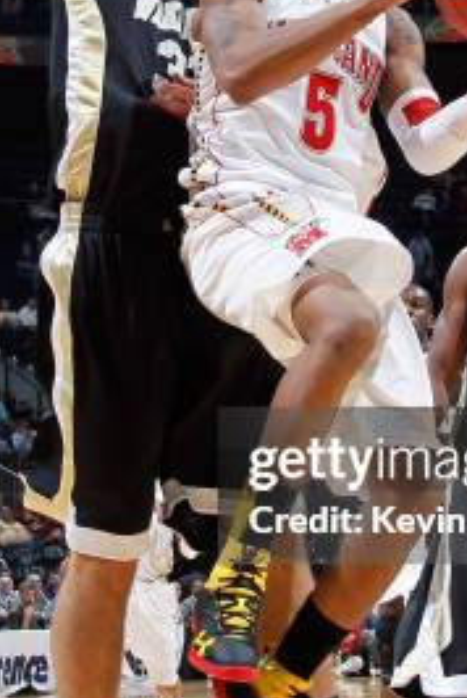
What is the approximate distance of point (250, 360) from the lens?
458 cm

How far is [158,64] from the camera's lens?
186 inches

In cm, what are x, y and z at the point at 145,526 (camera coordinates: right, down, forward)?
(-20, 40, 455)

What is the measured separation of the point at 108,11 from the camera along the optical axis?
463 cm

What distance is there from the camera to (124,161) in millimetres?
4623

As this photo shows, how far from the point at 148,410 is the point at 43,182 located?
2704 cm

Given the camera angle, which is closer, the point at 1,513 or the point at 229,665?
the point at 229,665

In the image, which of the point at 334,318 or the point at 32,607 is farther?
the point at 32,607

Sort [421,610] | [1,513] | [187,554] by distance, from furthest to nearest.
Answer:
[1,513] > [421,610] > [187,554]

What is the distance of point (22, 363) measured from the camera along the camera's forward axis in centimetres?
2695

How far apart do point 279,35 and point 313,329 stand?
0.63 m

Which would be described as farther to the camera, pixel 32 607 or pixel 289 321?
pixel 32 607

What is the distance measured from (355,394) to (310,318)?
50 centimetres

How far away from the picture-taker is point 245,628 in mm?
4403

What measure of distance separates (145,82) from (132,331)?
608 mm

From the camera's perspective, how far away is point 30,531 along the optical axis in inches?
878

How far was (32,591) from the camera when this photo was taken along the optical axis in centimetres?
1960

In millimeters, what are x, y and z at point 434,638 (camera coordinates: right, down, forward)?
(597, 860, 5913)

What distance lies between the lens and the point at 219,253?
4351 mm

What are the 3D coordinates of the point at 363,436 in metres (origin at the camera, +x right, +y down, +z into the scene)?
(0.30, 0.21, 4.65)

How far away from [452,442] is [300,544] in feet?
5.15

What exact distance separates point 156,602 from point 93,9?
690 cm

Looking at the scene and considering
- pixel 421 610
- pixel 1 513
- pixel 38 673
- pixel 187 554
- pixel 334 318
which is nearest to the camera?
pixel 334 318
